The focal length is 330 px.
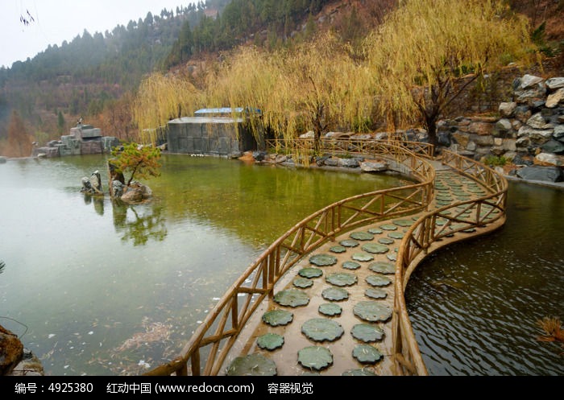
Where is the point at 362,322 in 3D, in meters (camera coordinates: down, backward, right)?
(1.65, -4.45, 1.09)

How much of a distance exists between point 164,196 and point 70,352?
8922 mm

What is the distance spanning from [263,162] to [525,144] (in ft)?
43.6

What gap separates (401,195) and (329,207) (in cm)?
620

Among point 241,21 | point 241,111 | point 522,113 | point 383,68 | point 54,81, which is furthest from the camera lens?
point 54,81

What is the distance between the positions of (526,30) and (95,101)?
60.8 meters

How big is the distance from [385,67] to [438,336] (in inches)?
631

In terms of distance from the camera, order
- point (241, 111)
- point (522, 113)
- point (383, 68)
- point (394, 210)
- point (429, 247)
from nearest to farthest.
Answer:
point (429, 247)
point (394, 210)
point (522, 113)
point (383, 68)
point (241, 111)

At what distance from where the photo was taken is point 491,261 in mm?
6598

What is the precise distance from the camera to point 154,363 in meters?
4.09

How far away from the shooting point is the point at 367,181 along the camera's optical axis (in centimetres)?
1460

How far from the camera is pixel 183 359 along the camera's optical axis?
2.73 m

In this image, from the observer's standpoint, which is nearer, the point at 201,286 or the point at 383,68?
the point at 201,286

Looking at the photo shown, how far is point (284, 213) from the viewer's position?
10.2m

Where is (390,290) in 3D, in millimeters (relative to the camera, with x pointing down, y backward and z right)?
(1448, -5273, 1724)

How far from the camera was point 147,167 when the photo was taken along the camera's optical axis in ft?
45.7

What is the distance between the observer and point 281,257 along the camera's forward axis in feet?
22.8

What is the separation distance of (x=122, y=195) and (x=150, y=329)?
907cm

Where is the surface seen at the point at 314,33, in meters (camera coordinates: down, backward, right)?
(-22.66, -45.03, 4.43)

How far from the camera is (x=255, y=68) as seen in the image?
67.8 feet

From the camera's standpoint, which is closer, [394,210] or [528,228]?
[528,228]

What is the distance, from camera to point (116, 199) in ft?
41.4

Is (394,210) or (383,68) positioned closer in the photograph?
(394,210)
